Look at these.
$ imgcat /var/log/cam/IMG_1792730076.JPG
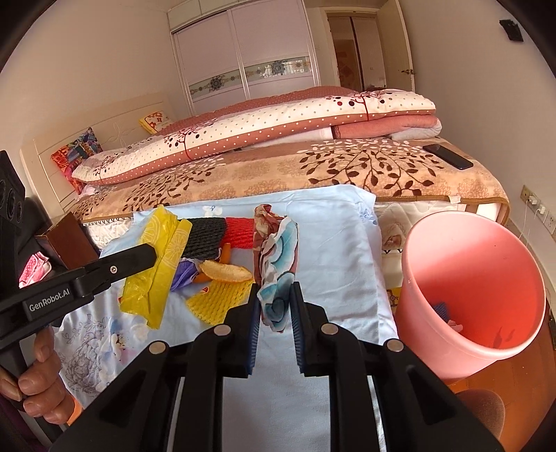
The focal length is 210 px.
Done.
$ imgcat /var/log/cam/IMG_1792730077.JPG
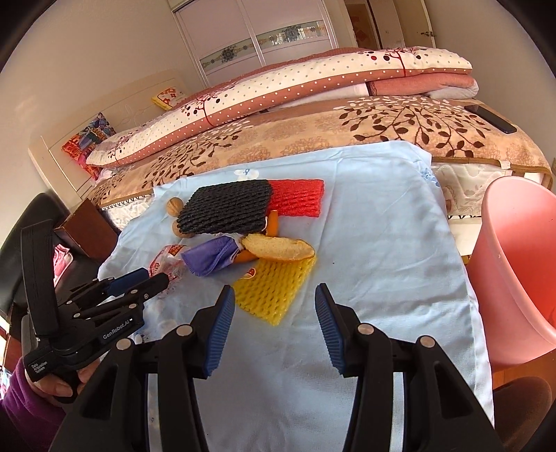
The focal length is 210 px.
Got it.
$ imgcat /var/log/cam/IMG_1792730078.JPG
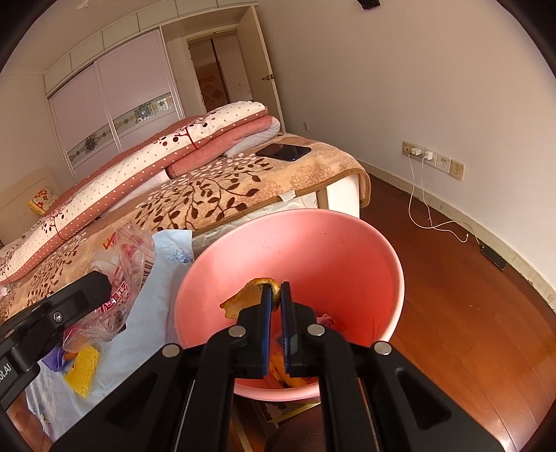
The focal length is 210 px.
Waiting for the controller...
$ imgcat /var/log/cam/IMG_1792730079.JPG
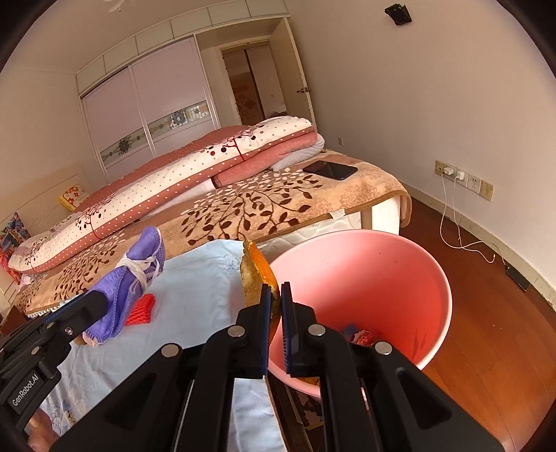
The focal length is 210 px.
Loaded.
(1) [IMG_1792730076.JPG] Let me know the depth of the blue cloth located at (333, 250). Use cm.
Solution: 28.0
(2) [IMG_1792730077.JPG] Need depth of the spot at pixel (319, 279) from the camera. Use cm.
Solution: 18.9
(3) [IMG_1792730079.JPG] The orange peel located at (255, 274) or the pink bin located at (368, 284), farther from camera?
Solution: pink bin
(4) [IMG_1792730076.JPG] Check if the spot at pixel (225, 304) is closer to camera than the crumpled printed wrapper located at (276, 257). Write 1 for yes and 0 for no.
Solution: 0
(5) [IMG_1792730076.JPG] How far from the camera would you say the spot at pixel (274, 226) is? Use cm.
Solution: 13.5
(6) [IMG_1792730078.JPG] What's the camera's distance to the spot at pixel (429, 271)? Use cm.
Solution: 69.9
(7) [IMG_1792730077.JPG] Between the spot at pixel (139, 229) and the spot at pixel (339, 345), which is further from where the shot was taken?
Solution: spot at pixel (139, 229)
